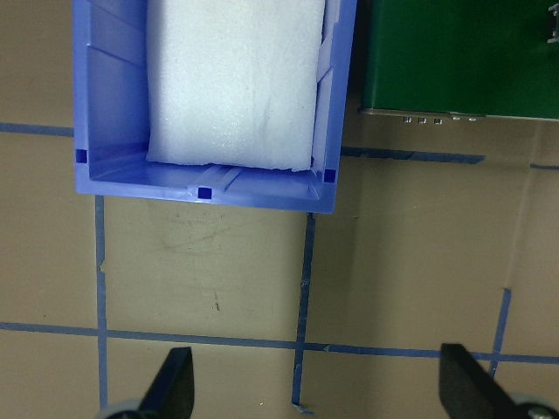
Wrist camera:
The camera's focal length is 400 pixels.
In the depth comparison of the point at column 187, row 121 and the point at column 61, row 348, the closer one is the point at column 187, row 121.
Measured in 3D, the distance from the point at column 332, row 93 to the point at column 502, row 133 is 9.3 inches.
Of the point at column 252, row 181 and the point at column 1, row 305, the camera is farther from the point at column 1, row 305.
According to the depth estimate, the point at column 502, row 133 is 17.1 inches from the camera.
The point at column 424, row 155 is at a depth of 17.3 inches.
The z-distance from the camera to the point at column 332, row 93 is 12.2 inches.
